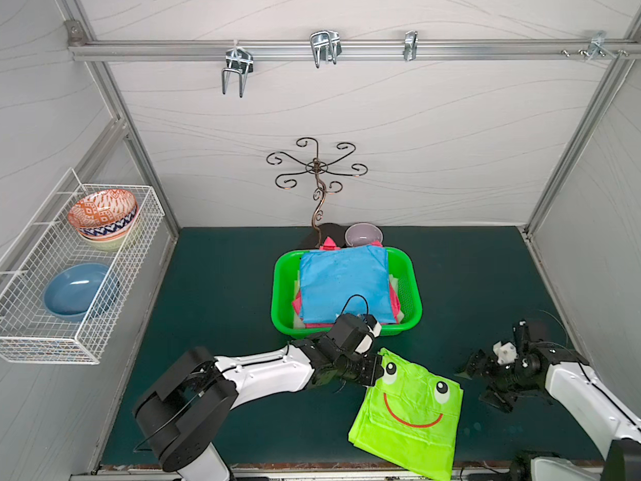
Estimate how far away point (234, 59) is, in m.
0.80
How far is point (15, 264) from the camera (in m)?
0.63
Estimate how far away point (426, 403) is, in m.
0.85
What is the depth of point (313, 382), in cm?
65.7
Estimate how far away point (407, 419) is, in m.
0.82
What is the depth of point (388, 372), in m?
0.87
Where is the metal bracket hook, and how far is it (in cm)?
(596, 44), 77.8 cm
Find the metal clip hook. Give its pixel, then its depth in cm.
(326, 44), 77.4 cm
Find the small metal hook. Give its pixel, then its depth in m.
(411, 48), 0.793 m
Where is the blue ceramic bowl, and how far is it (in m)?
(78, 291), 0.668 m
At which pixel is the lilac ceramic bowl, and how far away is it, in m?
(356, 234), 1.157 m
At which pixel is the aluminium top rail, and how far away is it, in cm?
(593, 47), 78.4 cm
